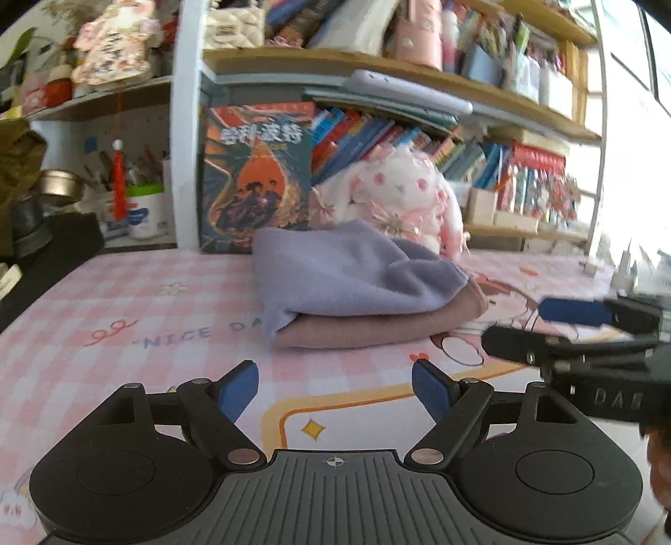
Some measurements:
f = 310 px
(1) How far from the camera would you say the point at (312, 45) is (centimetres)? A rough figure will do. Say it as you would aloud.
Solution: Forty-two centimetres.
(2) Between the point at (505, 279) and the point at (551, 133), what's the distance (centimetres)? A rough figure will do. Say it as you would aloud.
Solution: Fifty-two centimetres.
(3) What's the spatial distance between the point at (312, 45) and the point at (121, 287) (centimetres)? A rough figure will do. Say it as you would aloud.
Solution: Forty-nine centimetres.
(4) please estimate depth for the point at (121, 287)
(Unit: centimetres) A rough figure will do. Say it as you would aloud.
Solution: Thirty-three centimetres.
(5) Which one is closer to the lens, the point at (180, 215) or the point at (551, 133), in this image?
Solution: The point at (180, 215).
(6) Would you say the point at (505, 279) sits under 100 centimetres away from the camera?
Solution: Yes.
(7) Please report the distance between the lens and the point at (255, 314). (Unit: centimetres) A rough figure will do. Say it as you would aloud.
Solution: Thirty centimetres.
